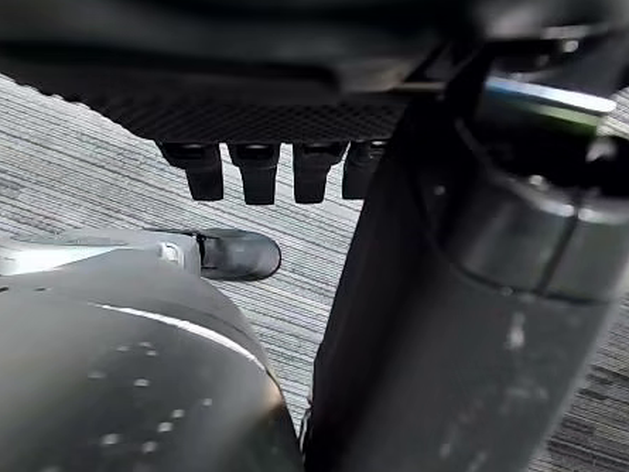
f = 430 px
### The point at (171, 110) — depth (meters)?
0.07 metres

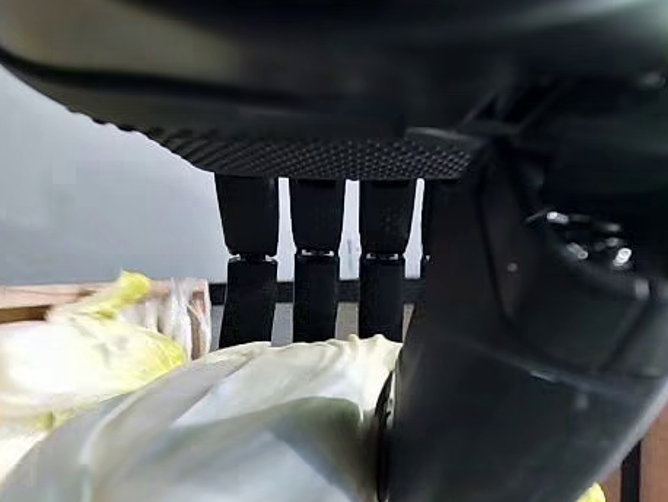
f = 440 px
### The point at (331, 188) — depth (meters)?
0.15 metres

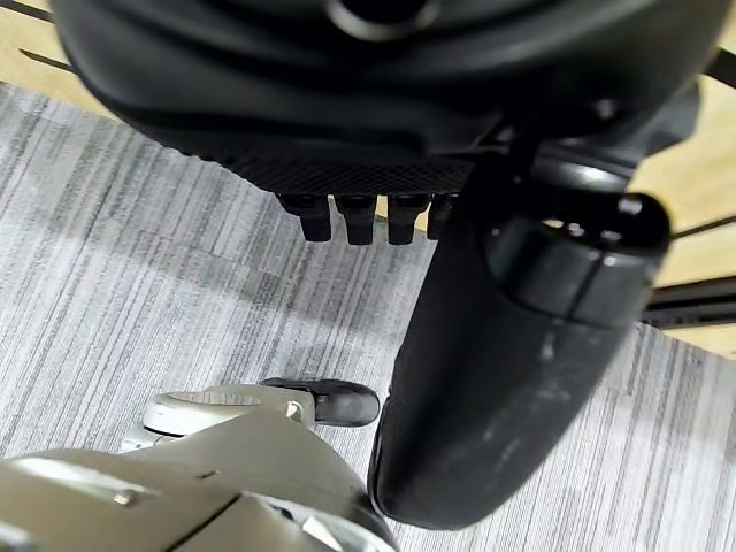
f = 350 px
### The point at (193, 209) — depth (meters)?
0.58 metres

